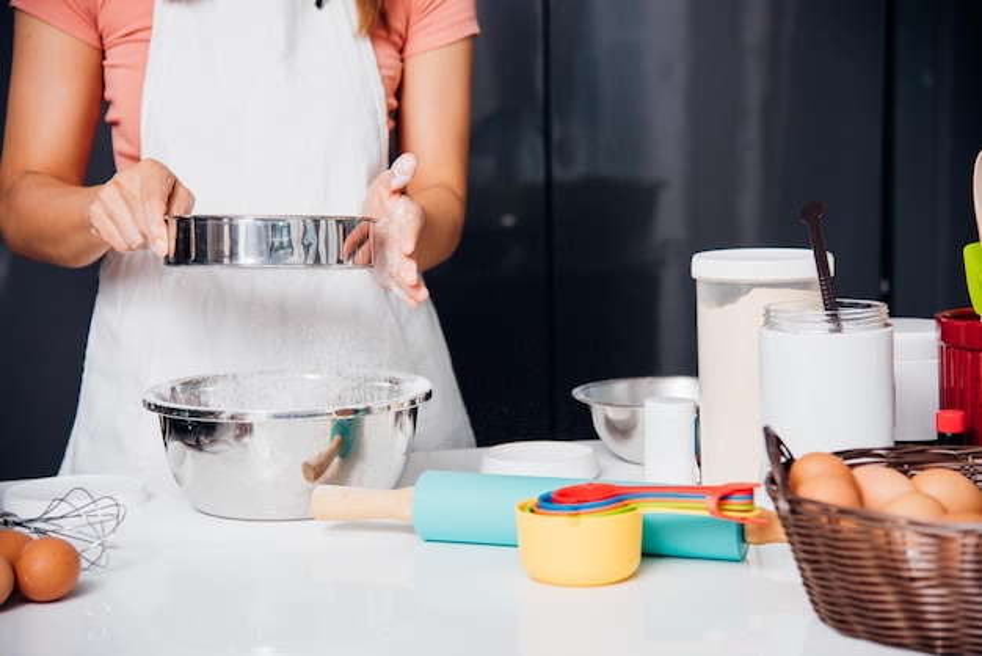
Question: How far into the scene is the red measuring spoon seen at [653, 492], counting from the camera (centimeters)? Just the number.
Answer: 154.0

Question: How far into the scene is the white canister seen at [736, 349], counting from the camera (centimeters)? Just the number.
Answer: 170.2

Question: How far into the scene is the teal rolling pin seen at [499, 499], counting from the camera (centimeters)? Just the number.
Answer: 161.6

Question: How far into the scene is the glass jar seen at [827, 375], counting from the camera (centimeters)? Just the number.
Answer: 158.3

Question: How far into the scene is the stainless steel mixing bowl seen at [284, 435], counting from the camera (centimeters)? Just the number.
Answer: 167.1

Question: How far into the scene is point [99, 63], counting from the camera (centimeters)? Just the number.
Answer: 214.4

